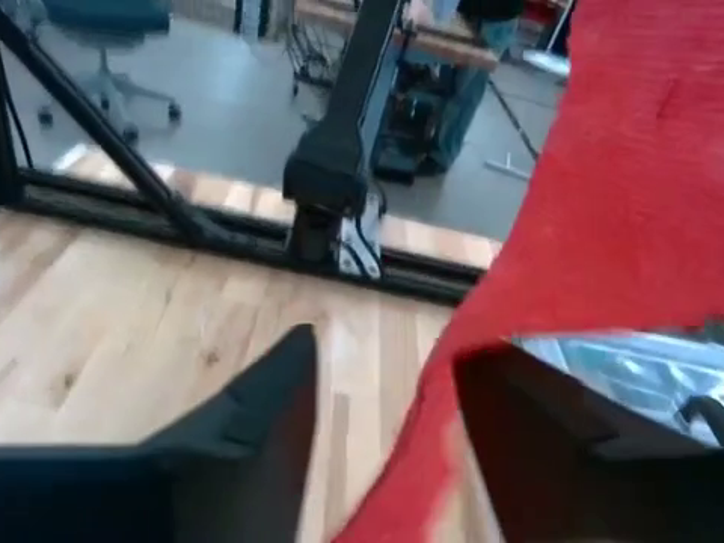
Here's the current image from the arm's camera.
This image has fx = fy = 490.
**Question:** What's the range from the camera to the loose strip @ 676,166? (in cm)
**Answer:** Approx. 8.5 centimeters

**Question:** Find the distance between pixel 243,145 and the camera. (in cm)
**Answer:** Approx. 263.0 centimeters

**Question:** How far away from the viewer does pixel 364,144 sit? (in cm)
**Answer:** Approx. 49.9 centimeters

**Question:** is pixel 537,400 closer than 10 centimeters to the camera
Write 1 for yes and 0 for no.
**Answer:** 1

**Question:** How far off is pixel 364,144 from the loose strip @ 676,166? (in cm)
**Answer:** Approx. 43.3 centimeters

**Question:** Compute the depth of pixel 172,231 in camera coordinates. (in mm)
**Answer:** Approx. 562 millimeters

